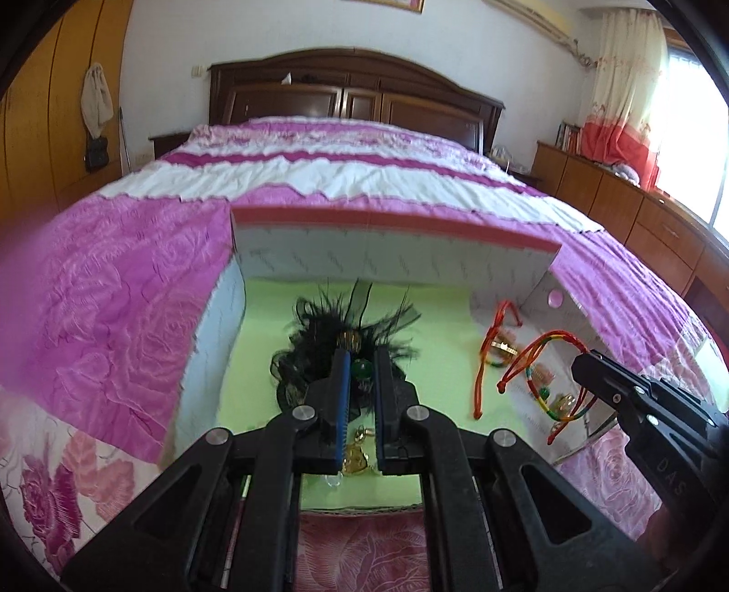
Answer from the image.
Operator: How far back from the lens is point (377, 134)? Answer in meters. Digits only.
Robot: 1.166
Operator: Estimate depth: point (125, 225). Answer in meters. Digits only.
Robot: 0.302
Operator: Looking at this photo, is point (560, 147) or point (148, 311) farther from where the picture was taken?
Robot: point (560, 147)
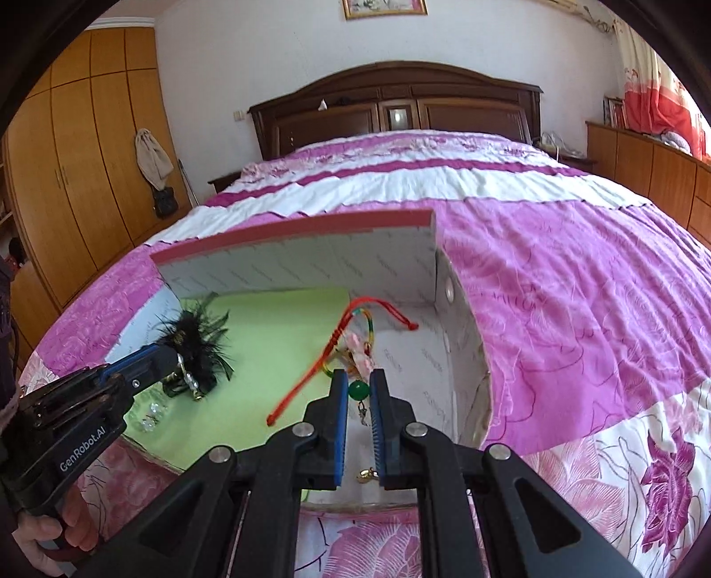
Operator: How far back from the lens is point (357, 114)? Answer in meters. Digits only.
Robot: 1.435
Operator: Estimate depth: point (454, 157). Answer in meters. Digits only.
Robot: 0.785
Operator: Looking at this photo, is point (154, 178) or point (237, 281) farther from where the picture was taken?
Robot: point (154, 178)
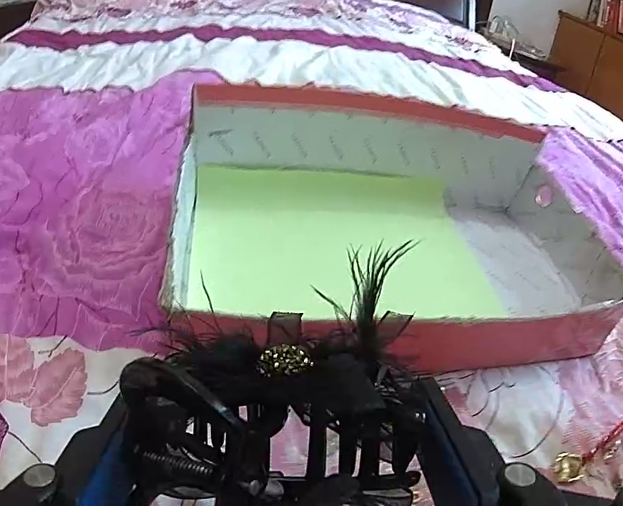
Operator: How far back from the lens is point (373, 88)? Answer in meters. Digits only.
Robot: 0.608
Operator: Estimate depth: point (581, 22). Answer in meters. Digits only.
Robot: 1.781
Operator: Looking at this photo, is point (173, 99) or point (473, 246) farther from where the picture was taken?
Robot: point (173, 99)
